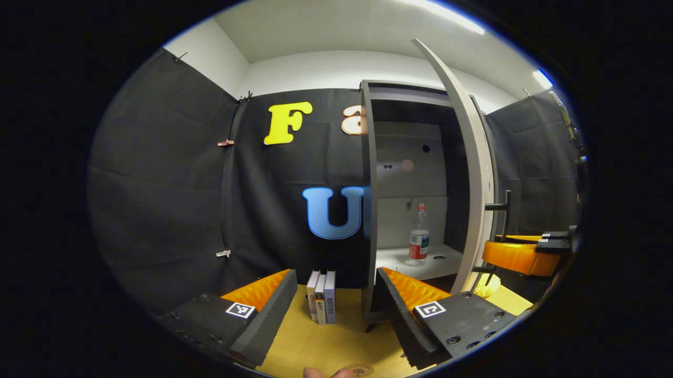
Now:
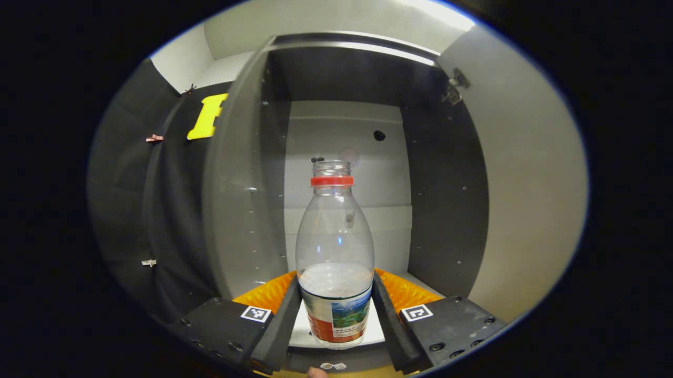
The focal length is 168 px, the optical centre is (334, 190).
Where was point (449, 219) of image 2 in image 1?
[467, 204]
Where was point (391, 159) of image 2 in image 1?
[434, 165]
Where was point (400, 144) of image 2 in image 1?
[440, 154]
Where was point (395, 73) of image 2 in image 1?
[439, 111]
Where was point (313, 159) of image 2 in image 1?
[385, 166]
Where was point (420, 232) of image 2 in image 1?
[451, 213]
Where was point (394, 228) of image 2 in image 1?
[435, 210]
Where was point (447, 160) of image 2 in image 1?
[467, 170]
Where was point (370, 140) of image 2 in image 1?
[421, 152]
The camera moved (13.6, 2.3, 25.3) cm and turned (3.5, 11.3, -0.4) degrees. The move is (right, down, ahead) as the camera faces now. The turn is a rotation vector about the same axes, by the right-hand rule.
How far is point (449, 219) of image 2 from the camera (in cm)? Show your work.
Same point in image 1: (467, 204)
Lens distortion: too large to triangulate
Estimated depth ≈ 27.9 cm
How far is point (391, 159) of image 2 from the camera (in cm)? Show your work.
Same point in image 1: (434, 165)
Lens distortion: too large to triangulate
Estimated depth ≈ 45.8 cm
